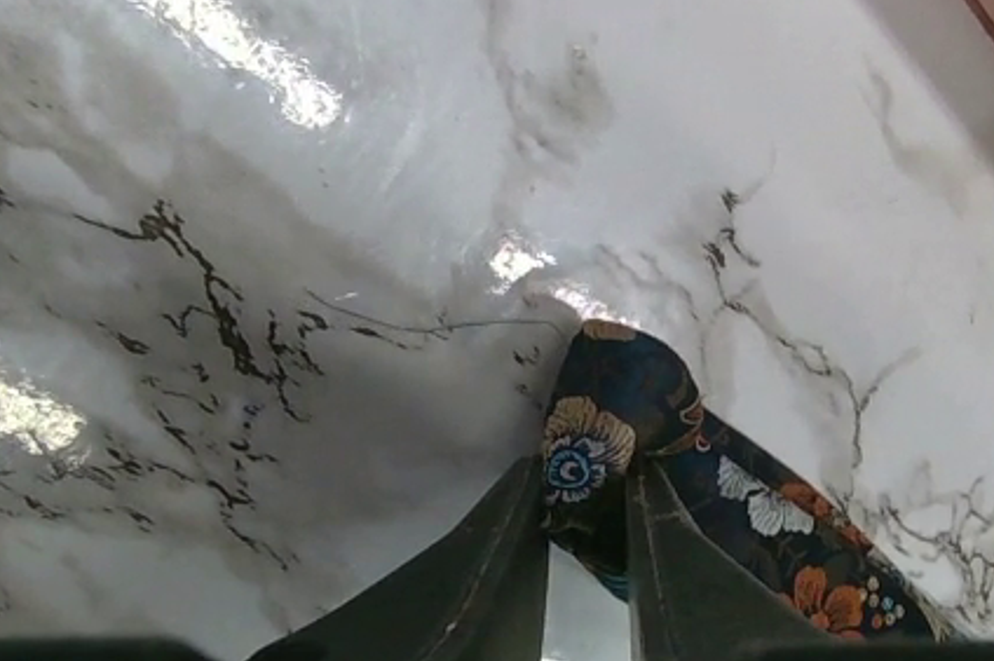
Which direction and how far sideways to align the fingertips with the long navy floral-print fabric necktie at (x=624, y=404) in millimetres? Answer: Right by 7 mm.
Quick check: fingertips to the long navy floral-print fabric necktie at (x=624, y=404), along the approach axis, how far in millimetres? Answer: ~8 mm.
